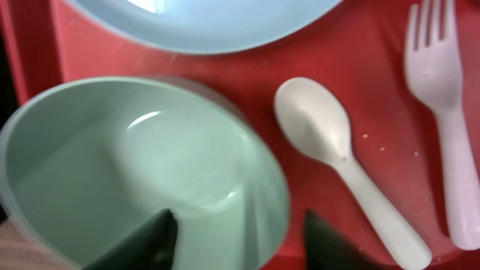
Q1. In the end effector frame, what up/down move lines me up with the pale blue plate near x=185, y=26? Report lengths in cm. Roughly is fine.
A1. up: 7cm

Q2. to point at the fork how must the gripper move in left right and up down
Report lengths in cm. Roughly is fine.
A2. right: 10cm / up: 5cm

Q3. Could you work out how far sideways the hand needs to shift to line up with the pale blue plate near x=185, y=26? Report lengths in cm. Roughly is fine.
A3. left: 3cm

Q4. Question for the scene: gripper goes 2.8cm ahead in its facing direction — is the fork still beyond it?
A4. yep

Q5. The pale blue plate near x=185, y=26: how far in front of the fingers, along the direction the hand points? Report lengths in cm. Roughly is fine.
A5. 7cm

